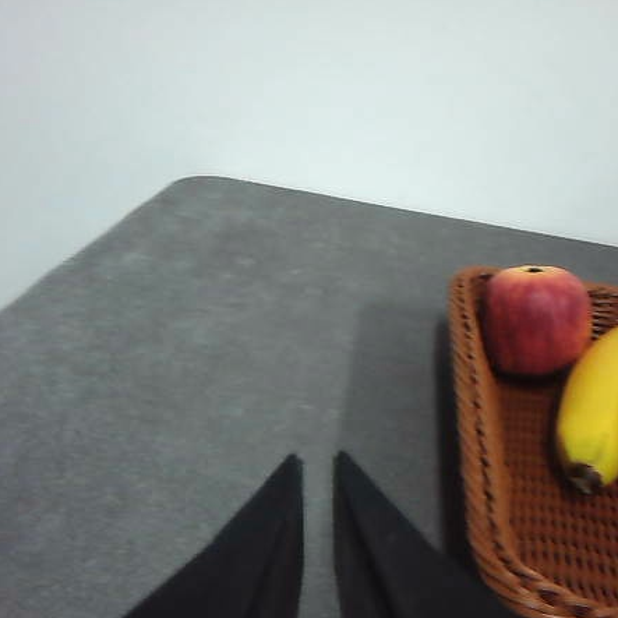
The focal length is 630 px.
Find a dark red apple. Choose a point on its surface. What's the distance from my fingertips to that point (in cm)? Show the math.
Where the fingertips would meet: at (323, 472), depth ≈ 12.3 cm
Dark red apple: at (536, 306), depth ≈ 39.5 cm
Forward = object depth - fingertip depth = 39.5 - 12.3 = 27.2 cm
Right of the fingertips ≈ 13.5 cm
Down from the fingertips ≈ -3.8 cm
Distance = sqrt(forward^2 + right^2 + down^2) = sqrt(27.2^2 + 13.5^2 + (-3.8)^2) = 30.6 cm
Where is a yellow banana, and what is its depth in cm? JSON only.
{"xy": [594, 423], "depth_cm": 33.8}
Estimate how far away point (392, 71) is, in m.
0.669
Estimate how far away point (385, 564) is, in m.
0.082
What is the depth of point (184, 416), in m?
0.372
